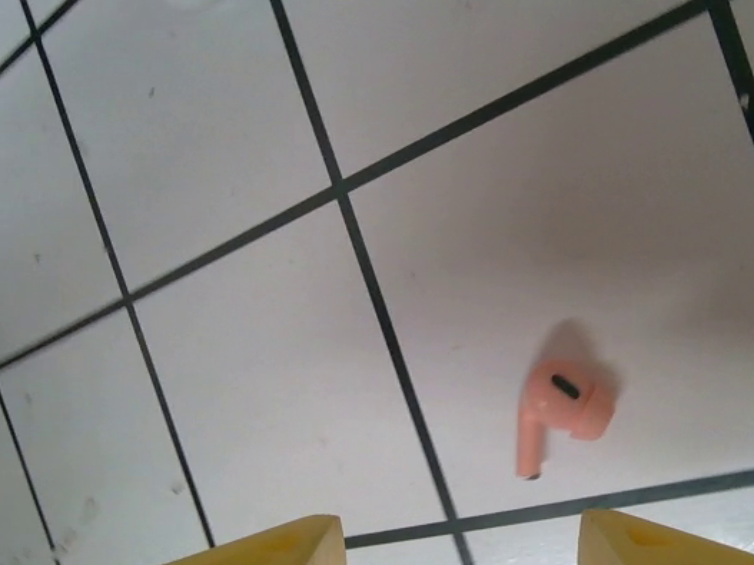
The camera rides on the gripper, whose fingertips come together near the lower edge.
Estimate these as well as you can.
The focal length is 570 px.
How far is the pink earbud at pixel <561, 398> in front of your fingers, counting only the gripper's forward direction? 4.5 centimetres.
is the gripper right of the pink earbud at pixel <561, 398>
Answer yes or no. No.
